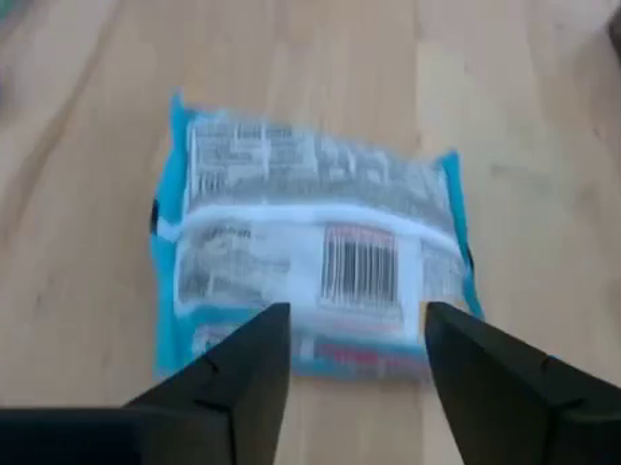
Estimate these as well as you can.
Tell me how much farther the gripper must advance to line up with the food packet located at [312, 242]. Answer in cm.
5.1 cm.
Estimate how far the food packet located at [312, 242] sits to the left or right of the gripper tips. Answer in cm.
Left 1.2 cm.
